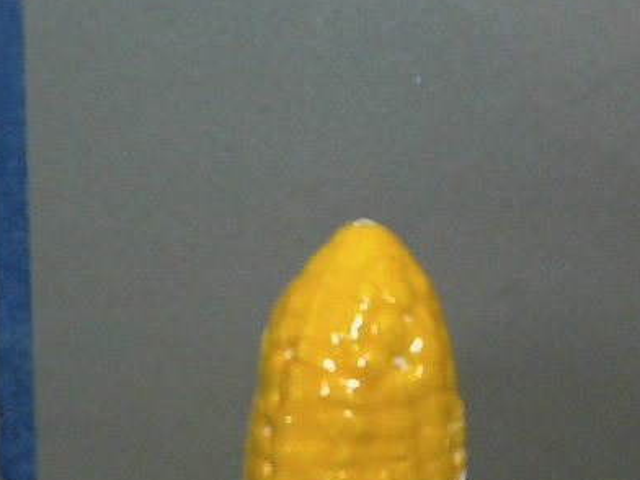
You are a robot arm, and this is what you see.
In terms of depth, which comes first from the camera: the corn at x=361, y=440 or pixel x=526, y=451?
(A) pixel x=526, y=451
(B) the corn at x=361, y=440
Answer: B
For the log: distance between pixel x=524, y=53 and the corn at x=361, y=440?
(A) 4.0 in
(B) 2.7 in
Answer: A
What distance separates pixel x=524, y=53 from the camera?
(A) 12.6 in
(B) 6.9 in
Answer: B
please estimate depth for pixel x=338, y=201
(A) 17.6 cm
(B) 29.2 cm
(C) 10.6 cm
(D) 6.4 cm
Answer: A
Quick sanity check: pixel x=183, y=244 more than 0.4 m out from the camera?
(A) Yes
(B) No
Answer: B
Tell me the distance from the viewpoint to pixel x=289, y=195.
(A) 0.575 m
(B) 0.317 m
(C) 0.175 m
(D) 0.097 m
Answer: C
